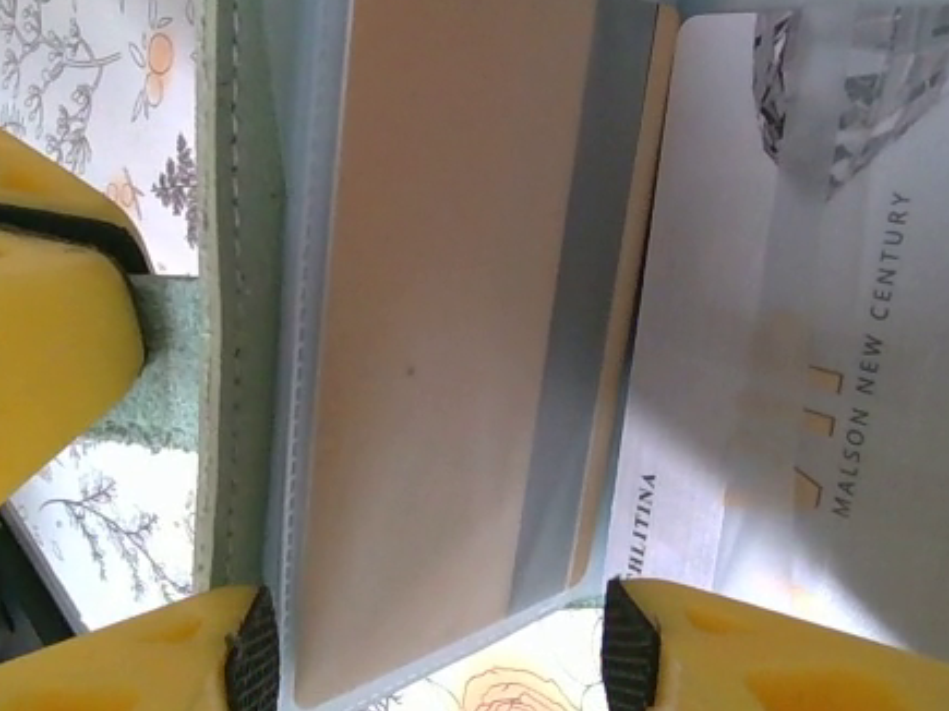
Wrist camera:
compared to the flat grey-green folding card holder at pixel (232, 210), the tan-orange card at pixel (446, 317) is more to the right in this shot.
Toward the flat grey-green folding card holder at pixel (232, 210), the tan-orange card at pixel (446, 317) must move in the image in this vertical direction: up.
